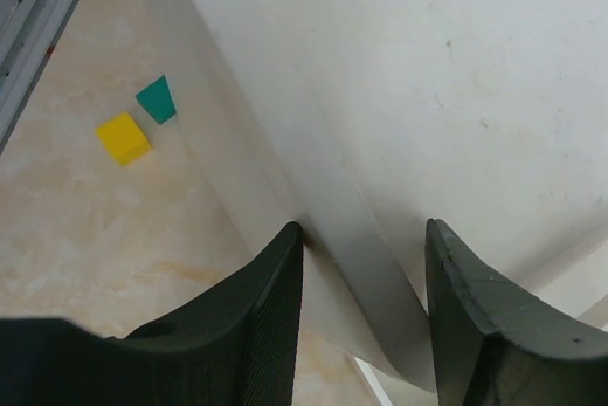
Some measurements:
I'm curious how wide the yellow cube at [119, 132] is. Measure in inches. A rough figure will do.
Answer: roughly 1 in
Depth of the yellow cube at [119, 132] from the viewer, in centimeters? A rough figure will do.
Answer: roughly 34 cm
